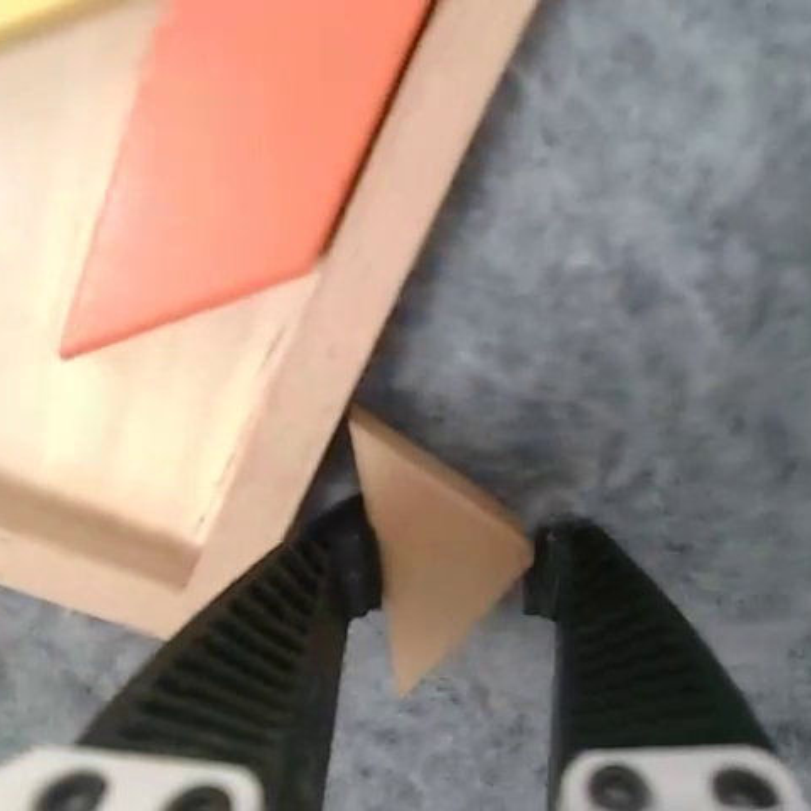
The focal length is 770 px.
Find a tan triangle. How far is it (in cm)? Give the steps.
Position in the image: (438, 541)
Opposite edges: (381, 549), (516, 525)
Size in pixels = sqrt((516 - 381)**2 + (549 - 525)**2) = 137 px
Physical size ~ 2.1 cm
Depth = focal length * physical size / size in pixels = 770 * 2.1 / 137 = 11.8 cm
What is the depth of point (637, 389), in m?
0.12
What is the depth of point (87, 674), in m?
0.13
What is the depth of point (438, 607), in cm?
12.1
